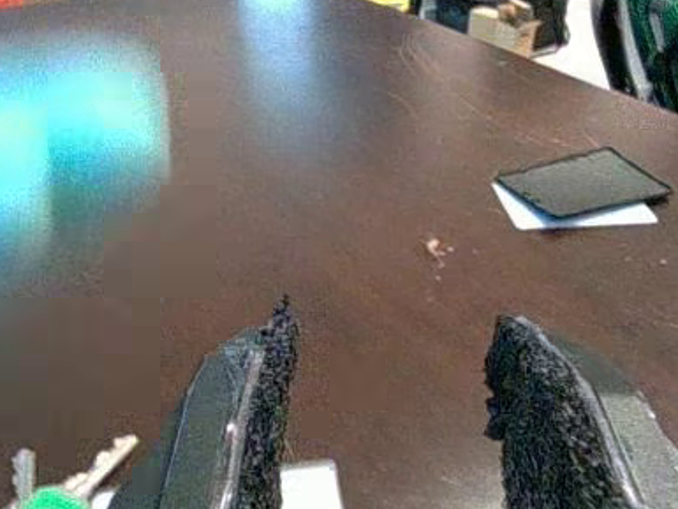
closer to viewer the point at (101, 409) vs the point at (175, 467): the point at (175, 467)
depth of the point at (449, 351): 297 millimetres
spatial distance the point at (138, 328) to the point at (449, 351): 133 millimetres
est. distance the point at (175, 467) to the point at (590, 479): 45 millimetres
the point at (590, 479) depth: 76 millimetres
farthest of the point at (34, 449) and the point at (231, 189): the point at (231, 189)
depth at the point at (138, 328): 305 millimetres
